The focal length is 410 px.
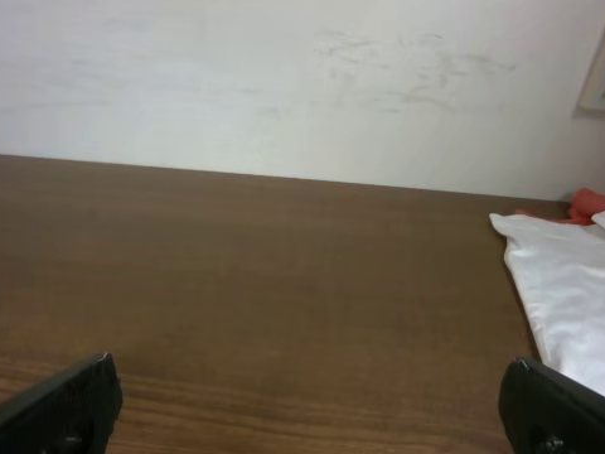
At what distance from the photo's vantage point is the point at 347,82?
0.560 meters

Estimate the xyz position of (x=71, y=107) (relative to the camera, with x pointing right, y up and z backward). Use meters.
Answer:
(-0.339, 0.175, -0.602)

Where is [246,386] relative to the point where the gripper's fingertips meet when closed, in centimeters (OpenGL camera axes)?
(-4.2, -8.1, -20.2)

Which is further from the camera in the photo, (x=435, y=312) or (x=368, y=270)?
(x=368, y=270)

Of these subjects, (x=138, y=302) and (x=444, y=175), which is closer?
(x=138, y=302)

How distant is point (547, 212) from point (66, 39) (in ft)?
2.351

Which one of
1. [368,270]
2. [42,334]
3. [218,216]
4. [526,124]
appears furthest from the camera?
[526,124]

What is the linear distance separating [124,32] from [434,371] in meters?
0.556

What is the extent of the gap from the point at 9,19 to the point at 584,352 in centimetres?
76.5

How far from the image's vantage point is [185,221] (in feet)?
1.640

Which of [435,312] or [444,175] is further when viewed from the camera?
[444,175]

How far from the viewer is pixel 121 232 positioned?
1.547 feet

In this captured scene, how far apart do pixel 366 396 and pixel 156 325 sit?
18.1cm

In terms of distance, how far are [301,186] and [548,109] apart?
0.360 m

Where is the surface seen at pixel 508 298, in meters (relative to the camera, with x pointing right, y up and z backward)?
(0.206, -0.071, -0.404)

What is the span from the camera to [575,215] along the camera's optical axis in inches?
22.20

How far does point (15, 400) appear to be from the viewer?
2.72 inches

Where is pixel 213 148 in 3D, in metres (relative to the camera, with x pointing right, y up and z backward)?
(-0.134, 0.119, -0.620)

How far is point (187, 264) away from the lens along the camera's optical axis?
1.393 ft

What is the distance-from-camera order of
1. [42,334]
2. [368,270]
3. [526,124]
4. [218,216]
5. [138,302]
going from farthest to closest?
1. [526,124]
2. [218,216]
3. [368,270]
4. [138,302]
5. [42,334]

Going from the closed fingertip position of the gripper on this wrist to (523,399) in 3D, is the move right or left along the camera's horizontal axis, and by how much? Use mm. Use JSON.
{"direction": "right", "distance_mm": 45}

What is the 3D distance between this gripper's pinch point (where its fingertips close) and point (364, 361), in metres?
0.245

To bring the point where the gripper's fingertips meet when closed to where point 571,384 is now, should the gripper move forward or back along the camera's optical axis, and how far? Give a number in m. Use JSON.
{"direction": "back", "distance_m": 0.020}

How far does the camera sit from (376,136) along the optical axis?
593 mm

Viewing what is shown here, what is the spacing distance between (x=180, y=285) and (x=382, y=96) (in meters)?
0.371

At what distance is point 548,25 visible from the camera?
0.504 m

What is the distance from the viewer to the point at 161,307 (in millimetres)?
367
